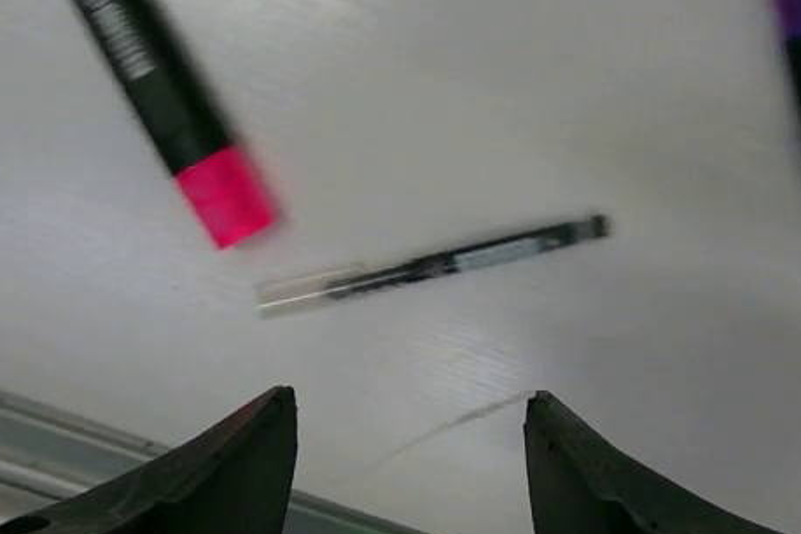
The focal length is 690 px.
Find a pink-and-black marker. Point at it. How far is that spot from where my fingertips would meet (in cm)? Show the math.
Where the fingertips would meet: pixel (408, 403), depth: about 14.9 cm
Pink-and-black marker: pixel (215, 172), depth: about 25.1 cm
Ahead = object depth - fingertip depth = 25.1 - 14.9 = 10.2 cm
Right of the fingertips: about -7.5 cm
Down from the fingertips: about -7.1 cm
Distance = sqrt(ahead^2 + right^2 + down^2) = sqrt(10.2^2 + (-7.5)^2 + (-7.1)^2) = 14.5 cm
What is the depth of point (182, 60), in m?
0.246
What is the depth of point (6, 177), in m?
0.270
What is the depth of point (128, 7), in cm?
23.6
